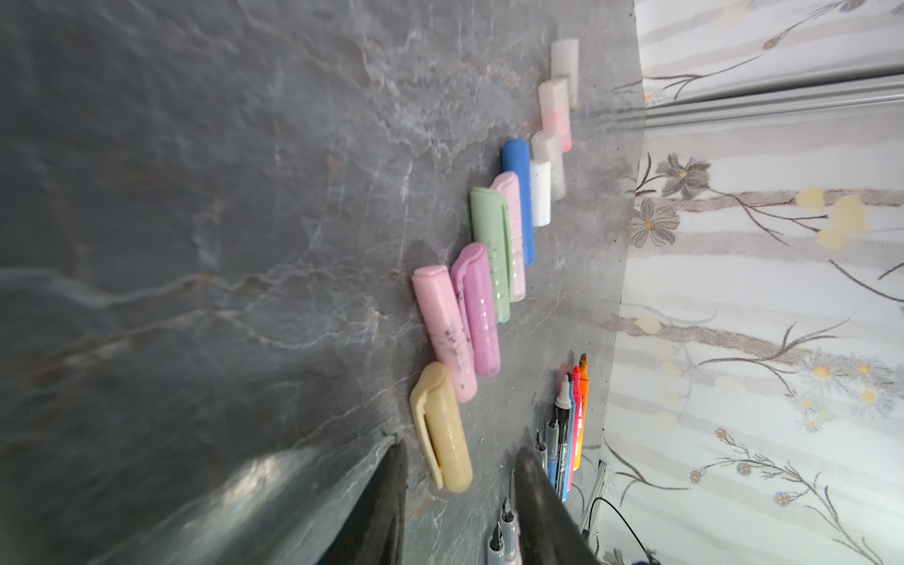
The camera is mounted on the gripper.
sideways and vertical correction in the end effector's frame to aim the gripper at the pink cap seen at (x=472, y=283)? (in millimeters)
5 millimetres to the right / 30 millimetres up
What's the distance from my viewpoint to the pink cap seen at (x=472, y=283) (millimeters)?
around 125 millimetres
